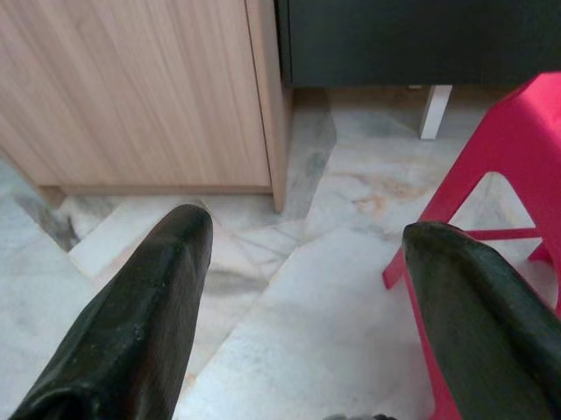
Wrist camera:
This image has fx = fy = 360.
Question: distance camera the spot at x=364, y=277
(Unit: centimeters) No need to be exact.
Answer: 68 centimeters

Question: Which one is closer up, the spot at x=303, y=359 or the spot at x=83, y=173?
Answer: the spot at x=303, y=359

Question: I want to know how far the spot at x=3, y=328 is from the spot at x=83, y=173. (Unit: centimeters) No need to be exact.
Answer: 33 centimeters

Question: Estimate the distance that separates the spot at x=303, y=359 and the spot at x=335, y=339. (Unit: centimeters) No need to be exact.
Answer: 6 centimeters

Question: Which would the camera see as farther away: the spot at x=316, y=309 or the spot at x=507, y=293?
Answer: the spot at x=316, y=309

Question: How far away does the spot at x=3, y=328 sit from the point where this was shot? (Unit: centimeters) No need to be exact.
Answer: 67 centimeters

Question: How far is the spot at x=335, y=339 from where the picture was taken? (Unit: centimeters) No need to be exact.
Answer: 61 centimeters

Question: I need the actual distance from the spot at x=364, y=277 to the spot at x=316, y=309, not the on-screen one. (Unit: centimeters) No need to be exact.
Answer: 11 centimeters

